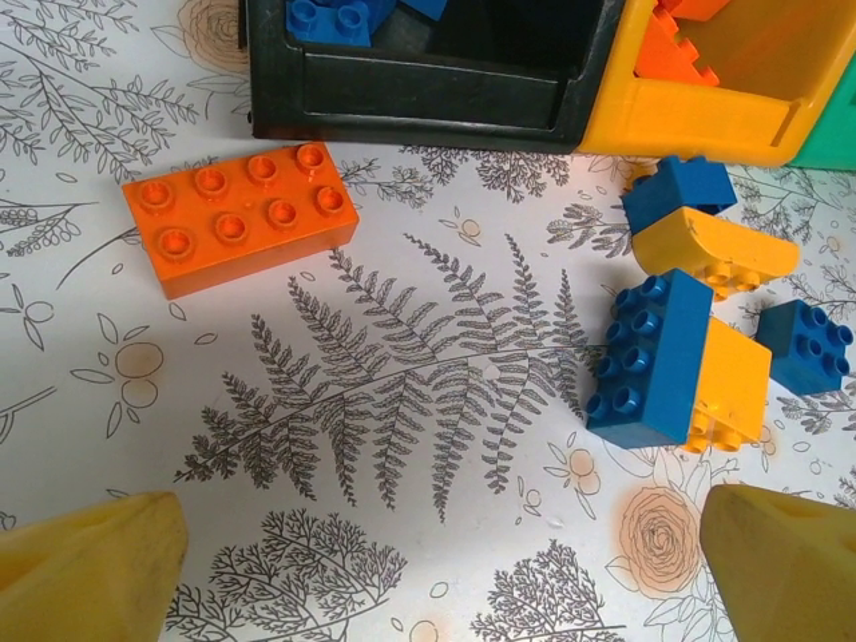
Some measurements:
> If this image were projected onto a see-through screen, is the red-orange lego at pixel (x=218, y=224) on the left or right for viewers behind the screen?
right
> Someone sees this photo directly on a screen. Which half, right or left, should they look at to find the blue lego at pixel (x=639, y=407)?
right
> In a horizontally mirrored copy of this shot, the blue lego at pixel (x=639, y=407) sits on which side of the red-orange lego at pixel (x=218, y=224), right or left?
left
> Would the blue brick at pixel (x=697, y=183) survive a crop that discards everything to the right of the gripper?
no
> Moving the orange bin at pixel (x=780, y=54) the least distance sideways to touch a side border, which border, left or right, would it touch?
right
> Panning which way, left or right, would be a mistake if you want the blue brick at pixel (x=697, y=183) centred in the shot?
left
